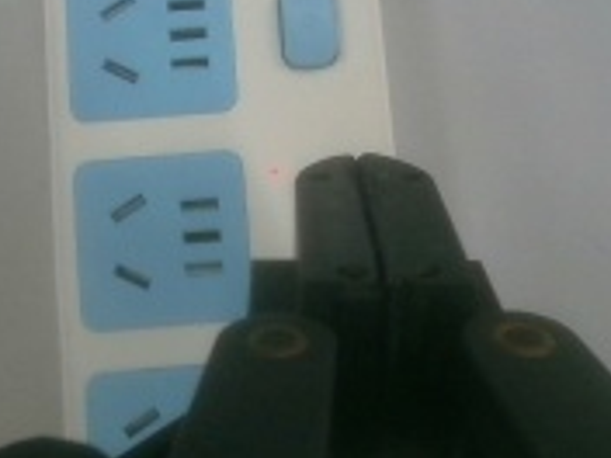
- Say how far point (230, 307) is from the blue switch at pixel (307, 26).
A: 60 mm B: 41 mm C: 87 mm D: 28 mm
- A
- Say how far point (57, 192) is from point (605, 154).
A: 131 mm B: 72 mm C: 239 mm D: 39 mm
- A
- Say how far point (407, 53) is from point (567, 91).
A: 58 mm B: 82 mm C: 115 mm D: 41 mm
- D
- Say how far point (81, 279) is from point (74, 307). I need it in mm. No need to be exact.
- 6 mm.
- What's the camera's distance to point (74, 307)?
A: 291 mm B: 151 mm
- B
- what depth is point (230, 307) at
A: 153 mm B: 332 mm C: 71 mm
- A
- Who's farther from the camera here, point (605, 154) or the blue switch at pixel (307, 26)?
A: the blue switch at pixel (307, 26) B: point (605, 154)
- B
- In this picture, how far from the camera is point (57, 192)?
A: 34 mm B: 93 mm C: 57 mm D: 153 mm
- D
